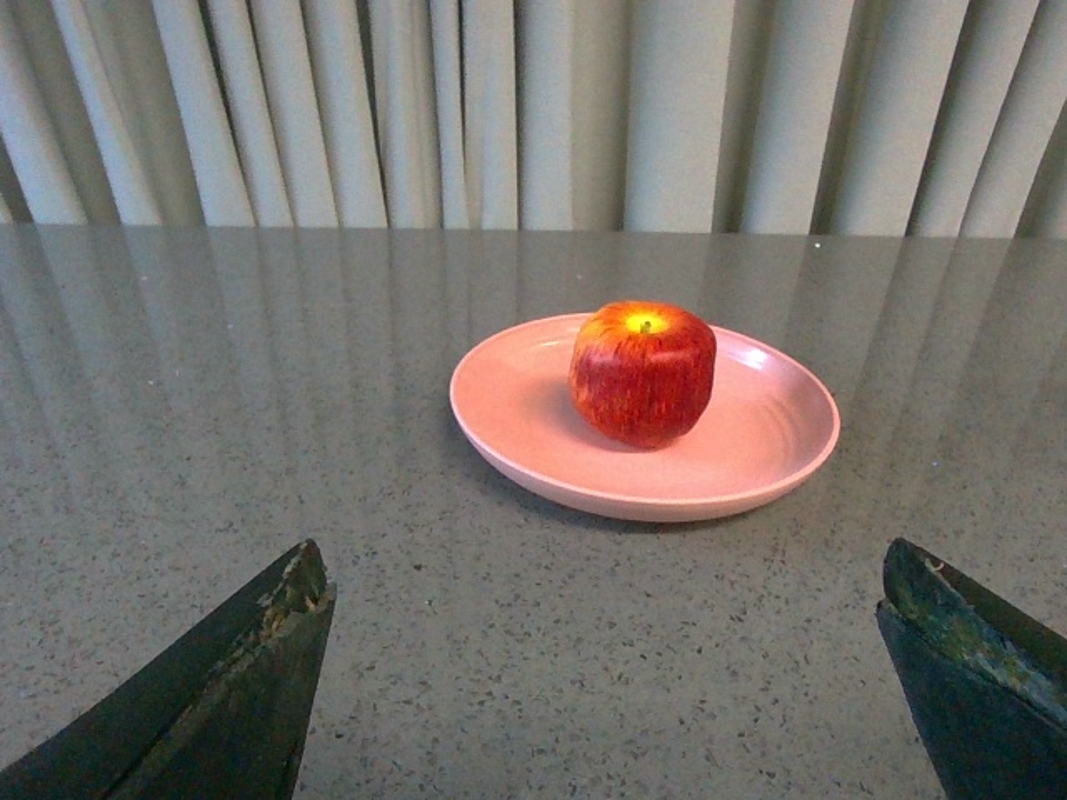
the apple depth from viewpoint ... 298mm.
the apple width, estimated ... 66mm.
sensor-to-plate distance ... 350mm.
